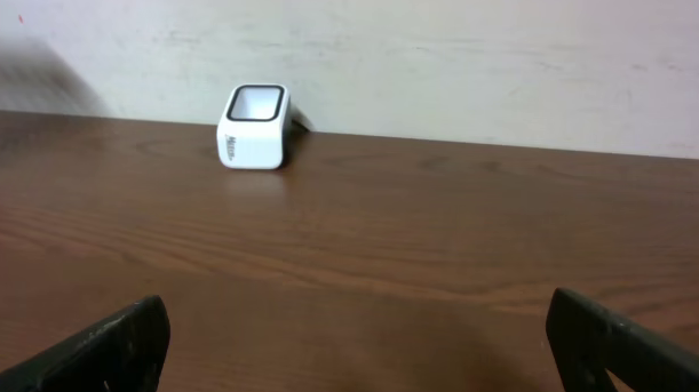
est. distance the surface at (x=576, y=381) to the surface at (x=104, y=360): 10.0 centimetres.
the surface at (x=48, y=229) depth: 40.1 centimetres.
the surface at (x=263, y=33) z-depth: 56.2 centimetres.
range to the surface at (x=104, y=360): 7.0 centimetres.
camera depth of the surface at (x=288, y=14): 54.1 centimetres.
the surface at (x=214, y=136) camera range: 61.6 centimetres.
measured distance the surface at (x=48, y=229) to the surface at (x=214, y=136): 27.3 centimetres.
